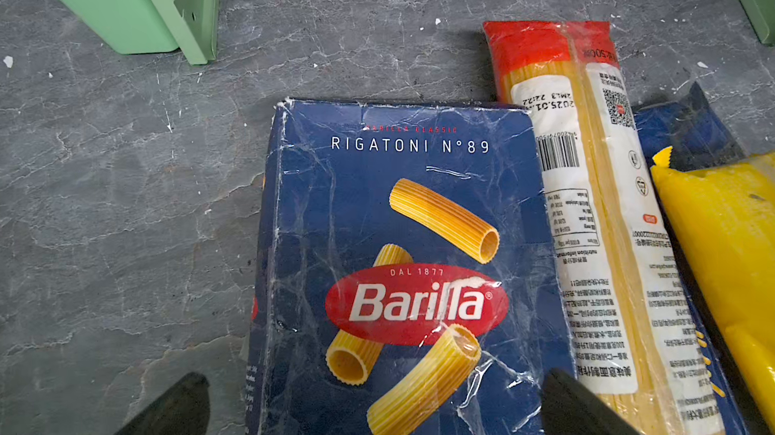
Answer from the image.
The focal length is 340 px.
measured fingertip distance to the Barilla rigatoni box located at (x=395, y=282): 74 millimeters
